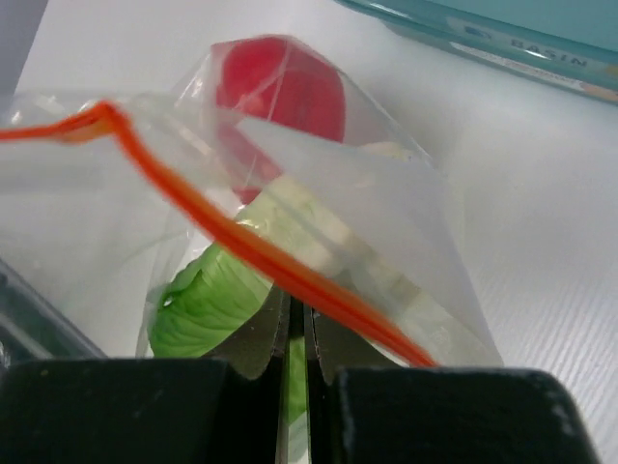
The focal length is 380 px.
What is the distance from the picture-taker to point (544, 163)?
0.812ft

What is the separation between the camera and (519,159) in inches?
9.97

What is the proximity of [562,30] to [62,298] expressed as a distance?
0.49 m

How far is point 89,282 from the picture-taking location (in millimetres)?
399

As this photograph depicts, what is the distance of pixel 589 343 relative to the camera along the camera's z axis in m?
0.23

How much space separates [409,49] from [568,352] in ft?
0.78

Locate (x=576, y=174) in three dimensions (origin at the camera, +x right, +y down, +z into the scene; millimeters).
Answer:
(172, -39, 240)

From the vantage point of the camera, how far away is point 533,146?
9.87 inches

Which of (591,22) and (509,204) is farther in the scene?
(509,204)

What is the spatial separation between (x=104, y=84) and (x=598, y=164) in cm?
46.2

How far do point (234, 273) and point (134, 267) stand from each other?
27.3cm

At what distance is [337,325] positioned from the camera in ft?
0.32

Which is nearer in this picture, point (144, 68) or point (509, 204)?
point (509, 204)

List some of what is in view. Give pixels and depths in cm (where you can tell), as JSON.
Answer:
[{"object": "strip", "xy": [242, 237]}, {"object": "pale-green cabbage", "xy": [208, 299], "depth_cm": 15.0}]

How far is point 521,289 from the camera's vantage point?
0.809 ft

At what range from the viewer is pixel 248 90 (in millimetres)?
196

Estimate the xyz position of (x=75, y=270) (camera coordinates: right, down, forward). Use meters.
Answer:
(-0.252, 0.038, 0.406)

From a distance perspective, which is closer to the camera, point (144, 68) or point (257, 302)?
point (257, 302)
